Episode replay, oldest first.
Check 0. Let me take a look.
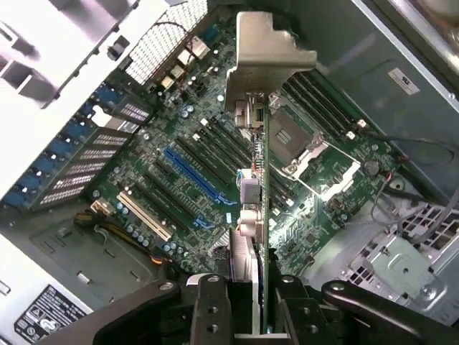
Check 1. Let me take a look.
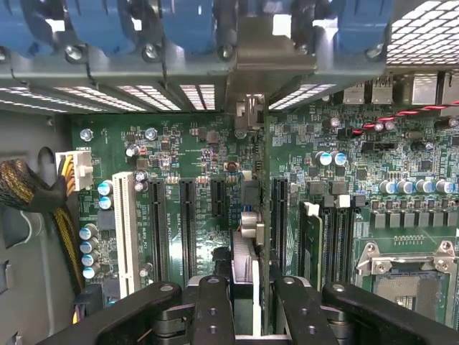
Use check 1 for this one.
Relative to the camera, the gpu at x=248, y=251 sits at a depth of 134 millimeters.
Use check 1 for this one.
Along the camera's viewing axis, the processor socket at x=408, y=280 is 203 millimeters out.
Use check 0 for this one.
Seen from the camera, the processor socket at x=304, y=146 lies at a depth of 369 millimeters.
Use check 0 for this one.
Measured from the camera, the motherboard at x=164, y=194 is 366 millimeters away.
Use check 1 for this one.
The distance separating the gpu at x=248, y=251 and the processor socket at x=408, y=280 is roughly 146 millimeters.
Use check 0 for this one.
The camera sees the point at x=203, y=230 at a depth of 376 millimeters.
